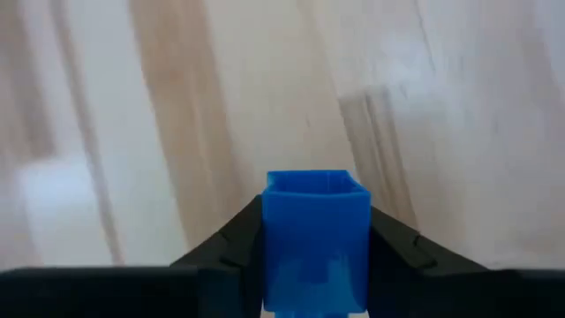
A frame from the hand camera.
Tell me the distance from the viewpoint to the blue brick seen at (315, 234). 7.9 centimetres
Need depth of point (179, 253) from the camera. 14.5 centimetres
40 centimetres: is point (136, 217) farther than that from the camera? No
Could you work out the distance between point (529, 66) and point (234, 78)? 12.9 centimetres
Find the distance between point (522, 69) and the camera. 12.1 centimetres
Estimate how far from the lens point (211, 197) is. 14.2 centimetres
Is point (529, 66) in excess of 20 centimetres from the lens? No
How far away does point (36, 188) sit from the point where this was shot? 15.7 centimetres
